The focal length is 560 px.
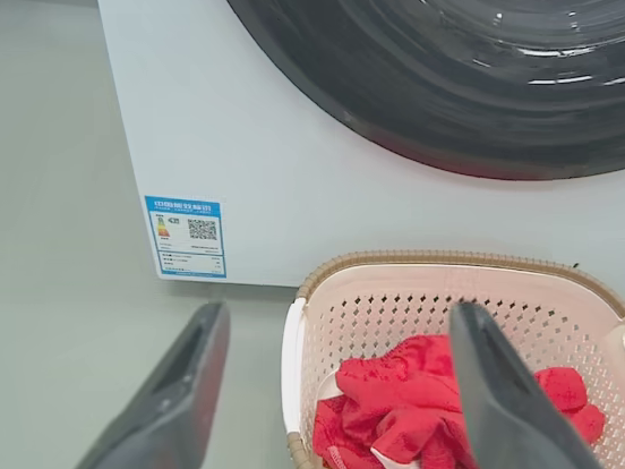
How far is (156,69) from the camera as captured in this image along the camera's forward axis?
450 mm

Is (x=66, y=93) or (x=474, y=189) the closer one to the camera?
(x=474, y=189)

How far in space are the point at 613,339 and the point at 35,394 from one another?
1.727ft

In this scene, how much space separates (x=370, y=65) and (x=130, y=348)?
362mm

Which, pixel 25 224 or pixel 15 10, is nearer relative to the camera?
pixel 25 224

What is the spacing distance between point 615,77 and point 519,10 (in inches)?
3.59

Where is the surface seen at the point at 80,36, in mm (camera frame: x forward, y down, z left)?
(1010, -337, 398)

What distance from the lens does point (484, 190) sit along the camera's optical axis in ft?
1.686

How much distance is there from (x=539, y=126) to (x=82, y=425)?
18.51 inches

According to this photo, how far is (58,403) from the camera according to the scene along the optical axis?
0.510 meters

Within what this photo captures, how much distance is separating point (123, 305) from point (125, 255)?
75 millimetres

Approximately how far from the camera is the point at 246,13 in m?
0.396

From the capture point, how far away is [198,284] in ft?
2.087

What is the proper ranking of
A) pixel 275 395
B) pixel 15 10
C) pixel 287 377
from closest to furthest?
pixel 287 377, pixel 275 395, pixel 15 10

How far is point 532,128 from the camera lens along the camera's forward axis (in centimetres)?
44.0

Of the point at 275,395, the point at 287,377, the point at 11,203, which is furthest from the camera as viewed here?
the point at 11,203

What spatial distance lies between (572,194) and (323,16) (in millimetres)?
285

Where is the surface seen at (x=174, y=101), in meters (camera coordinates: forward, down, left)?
(0.466, -0.105, 0.110)

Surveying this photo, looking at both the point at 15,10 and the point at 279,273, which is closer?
the point at 279,273

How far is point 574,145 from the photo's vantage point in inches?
17.62

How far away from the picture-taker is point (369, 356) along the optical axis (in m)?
0.535

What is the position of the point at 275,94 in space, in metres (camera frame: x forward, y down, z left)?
(0.454, -0.108, 0.028)

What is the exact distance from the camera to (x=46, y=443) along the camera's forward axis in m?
0.479
